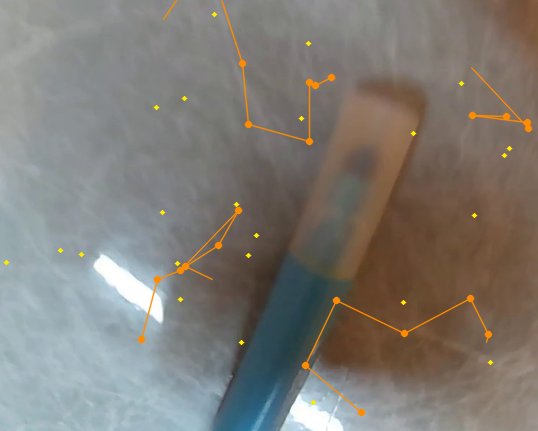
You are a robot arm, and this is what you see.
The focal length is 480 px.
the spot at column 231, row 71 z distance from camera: 10.0 cm.
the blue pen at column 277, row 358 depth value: 10.1 cm.
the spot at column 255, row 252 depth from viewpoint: 10.8 cm.
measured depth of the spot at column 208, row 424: 11.9 cm.
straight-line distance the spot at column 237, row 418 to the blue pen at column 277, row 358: 1.9 cm.
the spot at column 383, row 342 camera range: 11.1 cm.
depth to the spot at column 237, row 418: 10.6 cm.
